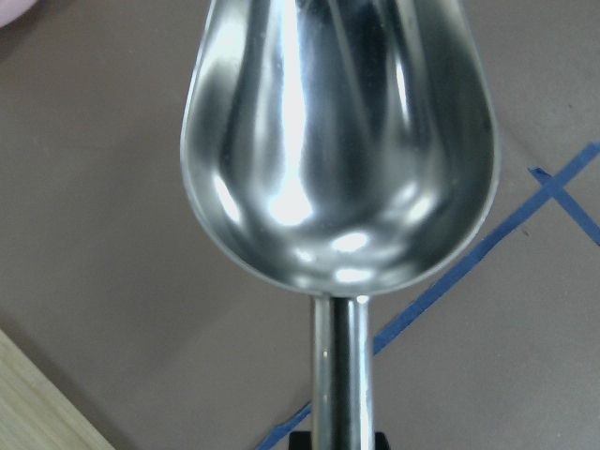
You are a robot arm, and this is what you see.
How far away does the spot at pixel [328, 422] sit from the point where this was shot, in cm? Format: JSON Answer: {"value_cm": 10.4}
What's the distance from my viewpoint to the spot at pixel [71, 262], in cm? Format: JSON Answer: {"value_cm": 29.7}
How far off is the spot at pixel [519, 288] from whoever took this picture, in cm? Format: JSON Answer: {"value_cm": 30.1}
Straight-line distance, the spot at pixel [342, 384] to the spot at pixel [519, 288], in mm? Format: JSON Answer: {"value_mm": 242}
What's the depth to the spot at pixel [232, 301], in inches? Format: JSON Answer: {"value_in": 11.7}
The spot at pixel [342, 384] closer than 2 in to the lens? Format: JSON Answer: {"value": false}
